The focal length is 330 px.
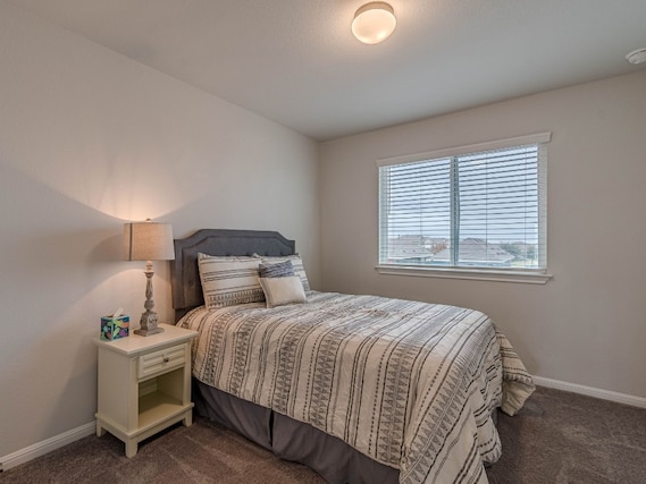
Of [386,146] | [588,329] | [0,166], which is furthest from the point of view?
[386,146]

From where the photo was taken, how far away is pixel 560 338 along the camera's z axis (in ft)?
9.34

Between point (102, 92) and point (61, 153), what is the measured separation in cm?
52

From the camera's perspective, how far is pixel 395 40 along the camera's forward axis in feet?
6.99

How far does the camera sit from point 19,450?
172 centimetres

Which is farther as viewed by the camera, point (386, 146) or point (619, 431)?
point (386, 146)

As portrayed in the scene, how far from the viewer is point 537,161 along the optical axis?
2955mm

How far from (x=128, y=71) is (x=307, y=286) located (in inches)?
86.6

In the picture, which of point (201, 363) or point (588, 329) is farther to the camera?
point (588, 329)

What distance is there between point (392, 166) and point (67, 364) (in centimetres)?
337

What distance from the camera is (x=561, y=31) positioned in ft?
6.80

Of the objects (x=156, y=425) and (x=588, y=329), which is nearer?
(x=156, y=425)

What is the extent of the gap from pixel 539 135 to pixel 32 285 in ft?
12.7

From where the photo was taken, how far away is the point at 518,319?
9.89 feet

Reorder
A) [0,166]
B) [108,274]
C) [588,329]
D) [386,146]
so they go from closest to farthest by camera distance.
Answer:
[0,166], [108,274], [588,329], [386,146]

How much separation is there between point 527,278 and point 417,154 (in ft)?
5.21

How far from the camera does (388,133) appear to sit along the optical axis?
3.72 m

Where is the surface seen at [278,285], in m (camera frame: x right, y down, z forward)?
(-0.36, 0.34, 2.59)

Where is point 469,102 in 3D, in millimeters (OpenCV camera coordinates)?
(1347, -1292, 3086)

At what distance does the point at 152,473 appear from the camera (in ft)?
5.52

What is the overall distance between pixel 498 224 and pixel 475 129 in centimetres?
94

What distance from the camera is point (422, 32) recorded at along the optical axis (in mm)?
2053

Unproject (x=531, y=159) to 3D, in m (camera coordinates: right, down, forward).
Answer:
(1.85, -0.74, 2.99)
